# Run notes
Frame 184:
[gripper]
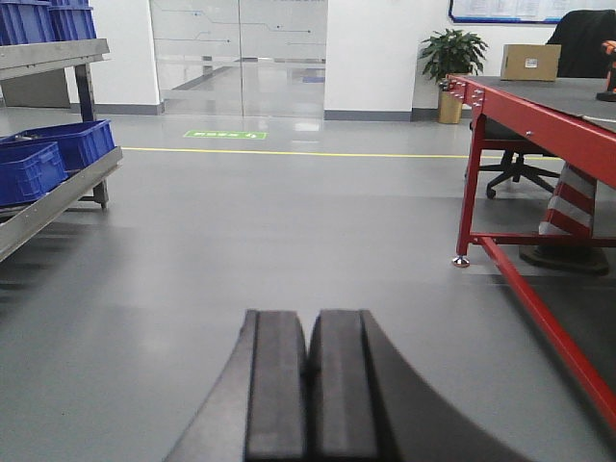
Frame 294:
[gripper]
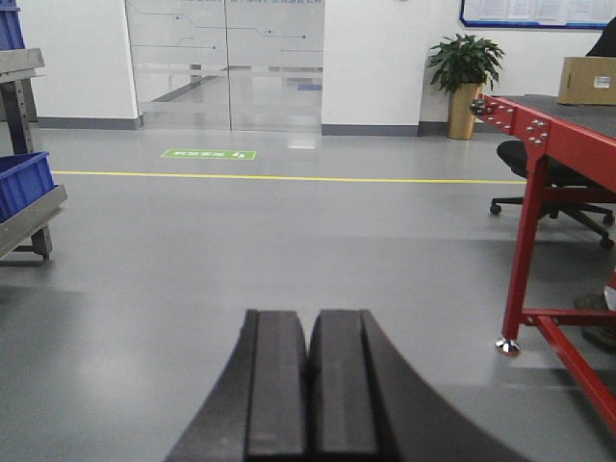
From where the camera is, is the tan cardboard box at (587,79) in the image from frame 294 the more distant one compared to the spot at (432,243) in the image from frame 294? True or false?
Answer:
false
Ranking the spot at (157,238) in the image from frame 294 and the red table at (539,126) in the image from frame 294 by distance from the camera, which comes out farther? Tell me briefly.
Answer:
The spot at (157,238) in the image from frame 294, it's more distant.
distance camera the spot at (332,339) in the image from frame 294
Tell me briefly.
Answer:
Looks like 0.3 feet.
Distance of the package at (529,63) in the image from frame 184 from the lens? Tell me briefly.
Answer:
Depth: 6.9 feet.
